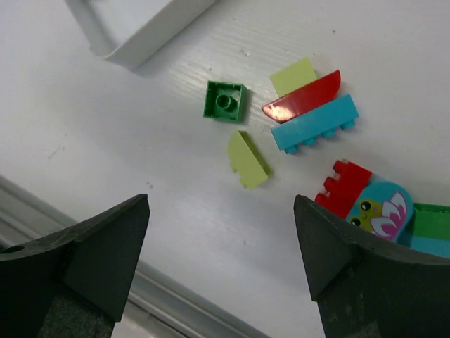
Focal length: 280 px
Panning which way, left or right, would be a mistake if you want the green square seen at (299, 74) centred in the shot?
Left

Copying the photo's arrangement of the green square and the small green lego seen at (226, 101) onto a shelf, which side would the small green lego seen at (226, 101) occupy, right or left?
Left

